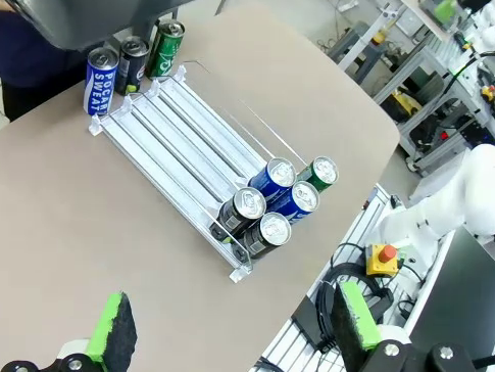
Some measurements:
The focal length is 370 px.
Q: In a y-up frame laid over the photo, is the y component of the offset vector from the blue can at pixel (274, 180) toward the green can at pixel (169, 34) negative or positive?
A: Positive
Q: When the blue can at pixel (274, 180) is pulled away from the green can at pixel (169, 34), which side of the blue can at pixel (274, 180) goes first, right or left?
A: Right
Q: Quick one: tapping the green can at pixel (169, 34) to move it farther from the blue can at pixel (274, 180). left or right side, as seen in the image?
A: Right
